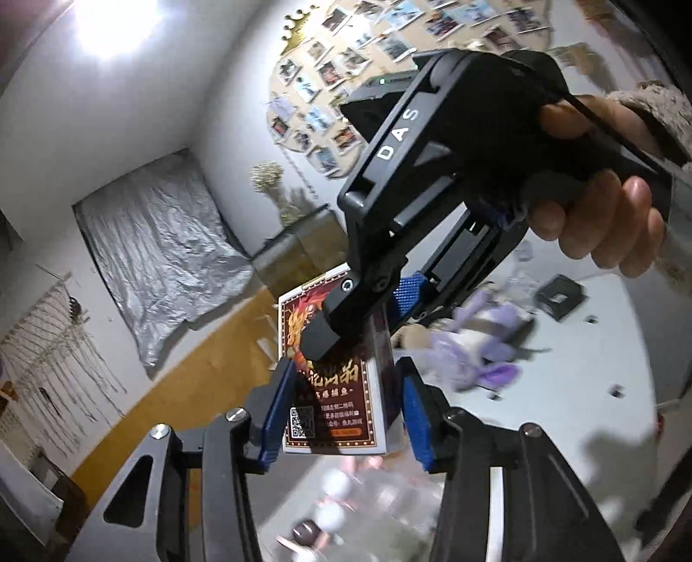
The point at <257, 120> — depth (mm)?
785
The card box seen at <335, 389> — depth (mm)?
111
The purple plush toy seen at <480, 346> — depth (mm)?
499
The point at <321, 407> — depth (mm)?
112
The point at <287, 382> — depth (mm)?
104
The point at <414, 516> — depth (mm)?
297
